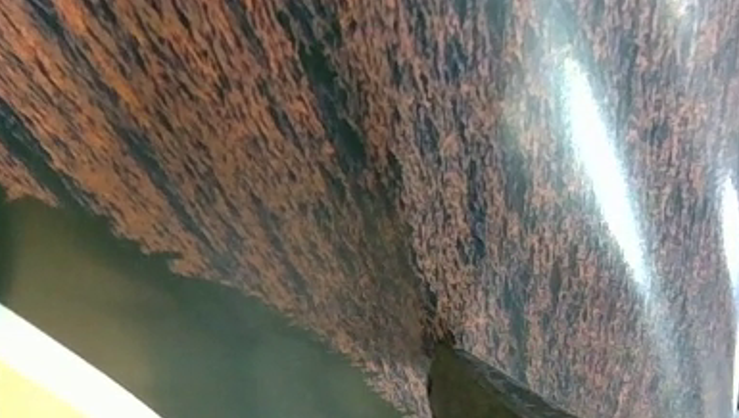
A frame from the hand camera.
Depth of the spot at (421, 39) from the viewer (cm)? 11.2 centimeters
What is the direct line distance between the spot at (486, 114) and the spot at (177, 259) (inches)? 2.0 inches
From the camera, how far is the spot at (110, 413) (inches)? 6.6 inches
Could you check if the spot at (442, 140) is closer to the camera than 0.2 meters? yes
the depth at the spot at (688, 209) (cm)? 17.0 centimeters
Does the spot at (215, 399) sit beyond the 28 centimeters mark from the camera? no
